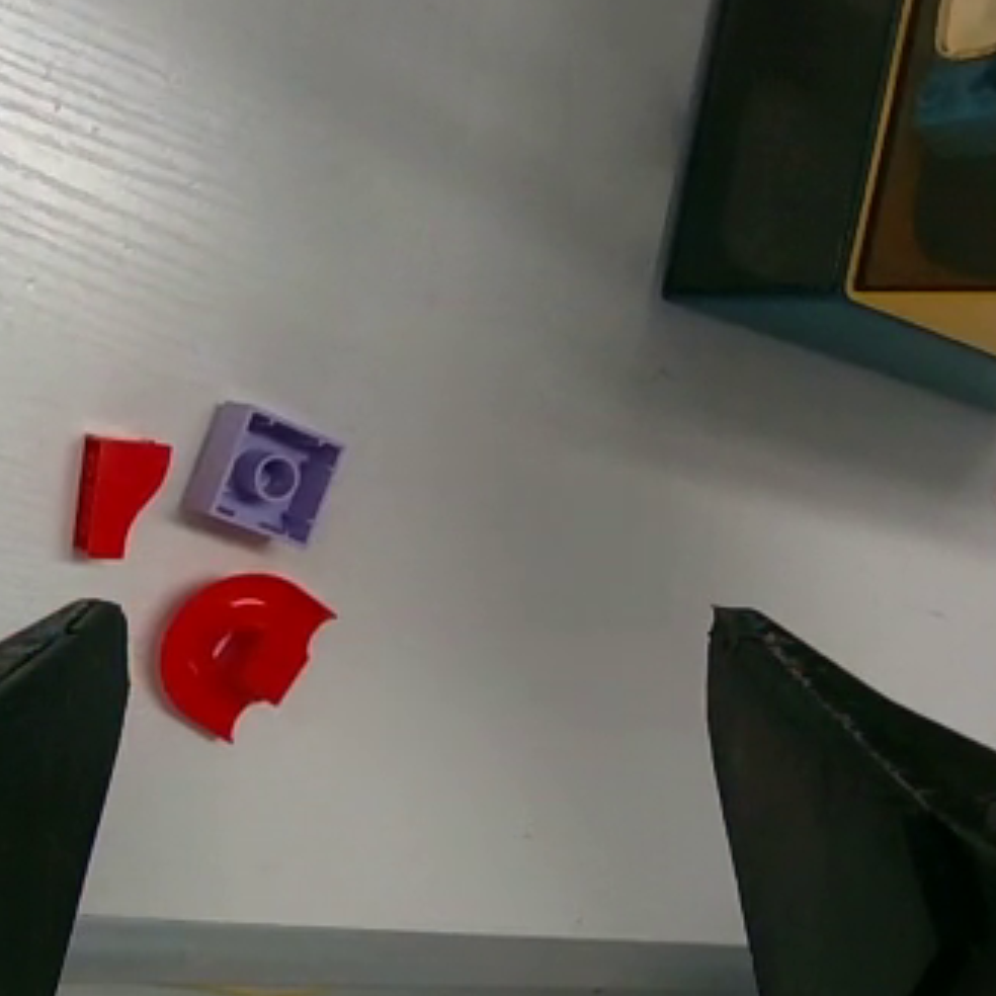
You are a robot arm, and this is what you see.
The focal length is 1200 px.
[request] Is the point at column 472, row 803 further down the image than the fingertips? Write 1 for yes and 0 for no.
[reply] 1
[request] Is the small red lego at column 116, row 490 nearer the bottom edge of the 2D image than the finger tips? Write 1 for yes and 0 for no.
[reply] 0
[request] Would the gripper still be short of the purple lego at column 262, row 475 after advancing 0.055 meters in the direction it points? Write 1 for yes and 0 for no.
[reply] 1
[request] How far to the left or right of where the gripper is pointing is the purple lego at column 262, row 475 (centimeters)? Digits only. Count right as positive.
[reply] -5.0
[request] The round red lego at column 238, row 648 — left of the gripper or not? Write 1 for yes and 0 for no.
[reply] 1
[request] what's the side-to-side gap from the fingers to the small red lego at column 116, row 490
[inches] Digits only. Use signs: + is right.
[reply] -3.3
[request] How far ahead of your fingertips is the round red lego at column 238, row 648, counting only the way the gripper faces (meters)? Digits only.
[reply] 0.101
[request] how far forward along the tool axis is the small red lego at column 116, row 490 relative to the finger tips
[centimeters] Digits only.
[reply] 11.7
